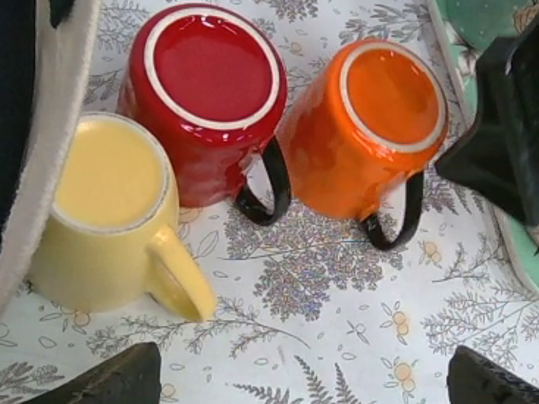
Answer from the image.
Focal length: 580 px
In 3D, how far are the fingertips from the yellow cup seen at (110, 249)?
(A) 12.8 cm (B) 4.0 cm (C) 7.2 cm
(A) 12.8 cm
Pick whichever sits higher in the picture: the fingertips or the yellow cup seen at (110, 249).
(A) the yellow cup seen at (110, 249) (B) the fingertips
(A) the yellow cup seen at (110, 249)
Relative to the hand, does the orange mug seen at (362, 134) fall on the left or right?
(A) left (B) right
(B) right
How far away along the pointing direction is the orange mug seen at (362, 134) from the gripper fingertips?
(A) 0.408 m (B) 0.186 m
(B) 0.186 m
